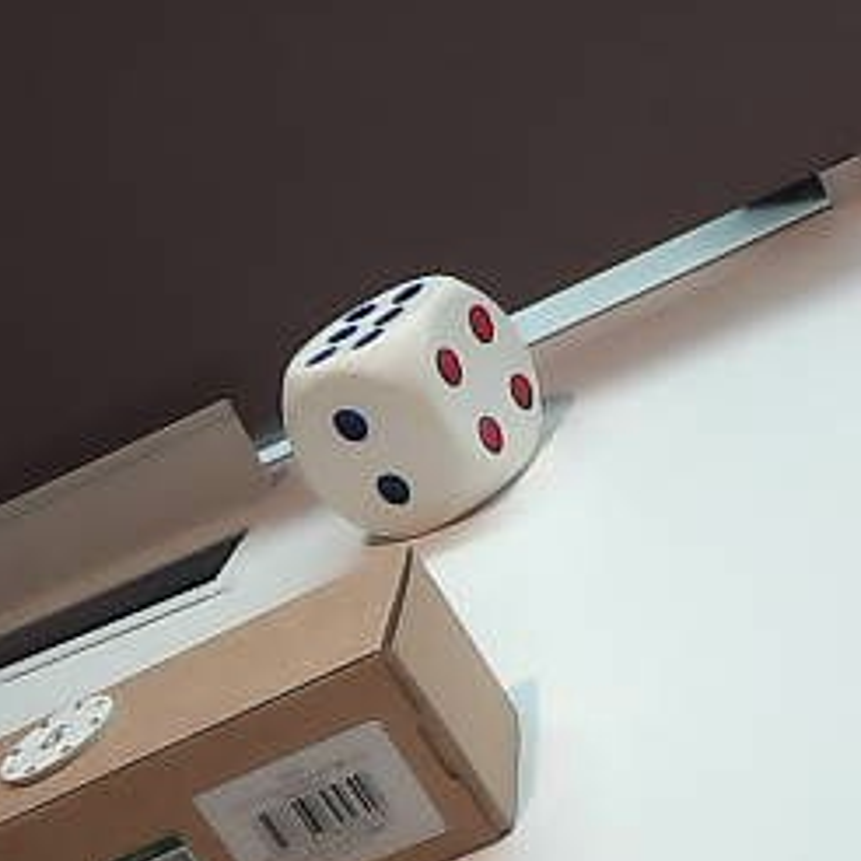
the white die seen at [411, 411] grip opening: 11.0 centimetres
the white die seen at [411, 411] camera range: 63.2 centimetres
